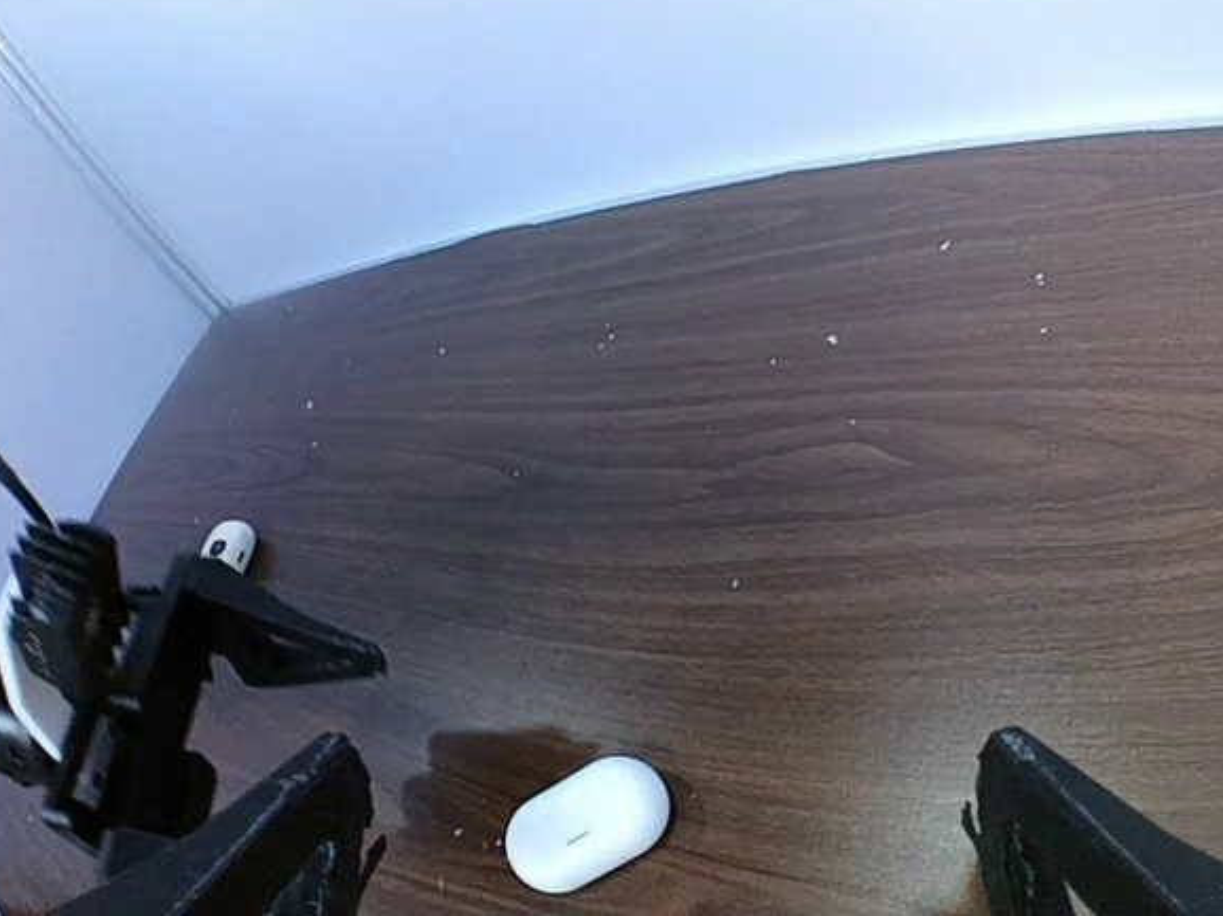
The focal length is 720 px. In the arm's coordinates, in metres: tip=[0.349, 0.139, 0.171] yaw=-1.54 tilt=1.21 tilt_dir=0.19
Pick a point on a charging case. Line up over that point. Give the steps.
Charging case: pixel (570, 836)
Where the gripper would land: (865, 873)
Error right in the image ≈ -0.097 m
Error up in the image ≈ 0.020 m
Image right, in the arm's axes = (cos(yaw), sin(yaw)) = (cos(-1.54), sin(-1.54)) = (0.031, -1.000)
Image up, in the arm's axes = (-sin(yaw), cos(yaw)) = (1.000, 0.031)
Move = error right × image right + error up × image up = -0.097 × (0.031, -1.000) + 0.020 × (1.000, 0.031) = (0.017, 0.098) m
Goal = tip + move = (0.349, 0.139) + (0.017, 0.098) = (0.366, 0.237) m
Length of the move = √(0.017² + 0.098²) = 0.099 m
Lined up already (within 0.02 m)? 0.099 ≥ 0.02, so no
